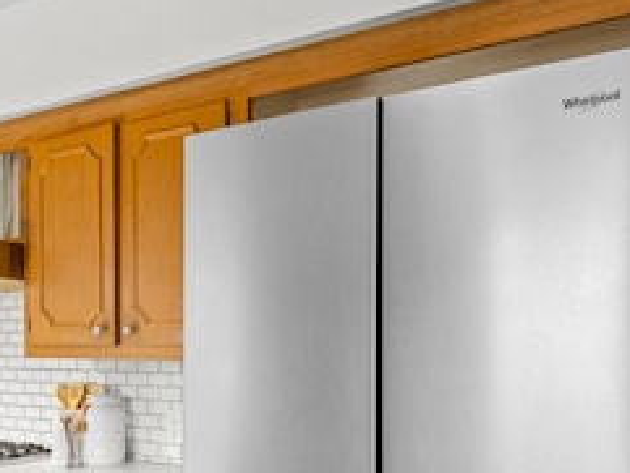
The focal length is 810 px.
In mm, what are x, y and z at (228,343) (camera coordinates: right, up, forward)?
(-194, -241, 1765)

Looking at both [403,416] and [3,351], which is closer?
[403,416]

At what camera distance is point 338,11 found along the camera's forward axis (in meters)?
2.12

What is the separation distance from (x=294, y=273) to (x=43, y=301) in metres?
1.33

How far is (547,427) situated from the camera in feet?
4.51

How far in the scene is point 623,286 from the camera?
53.6 inches

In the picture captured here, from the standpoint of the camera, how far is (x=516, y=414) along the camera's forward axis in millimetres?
1407

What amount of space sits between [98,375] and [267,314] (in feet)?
5.12

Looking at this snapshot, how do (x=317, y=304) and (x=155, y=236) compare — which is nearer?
(x=317, y=304)

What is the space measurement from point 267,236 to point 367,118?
12.6 inches

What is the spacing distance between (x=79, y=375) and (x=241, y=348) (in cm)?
158

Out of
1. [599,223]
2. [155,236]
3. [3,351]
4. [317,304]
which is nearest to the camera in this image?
[599,223]

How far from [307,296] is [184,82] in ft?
3.42

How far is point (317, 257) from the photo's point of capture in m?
1.67

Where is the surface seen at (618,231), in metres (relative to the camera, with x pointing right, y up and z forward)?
(0.49, 0.00, 1.38)

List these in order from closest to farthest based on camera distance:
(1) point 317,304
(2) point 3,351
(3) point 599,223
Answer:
(3) point 599,223
(1) point 317,304
(2) point 3,351

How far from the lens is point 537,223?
1.44m

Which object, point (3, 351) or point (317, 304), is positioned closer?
point (317, 304)

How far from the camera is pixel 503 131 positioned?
59.0 inches

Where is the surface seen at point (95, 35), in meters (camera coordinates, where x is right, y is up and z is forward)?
(-0.70, 0.62, 2.60)

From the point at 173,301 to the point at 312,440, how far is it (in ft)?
2.89

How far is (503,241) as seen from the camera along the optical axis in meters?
1.47

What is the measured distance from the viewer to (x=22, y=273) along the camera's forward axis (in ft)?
9.07
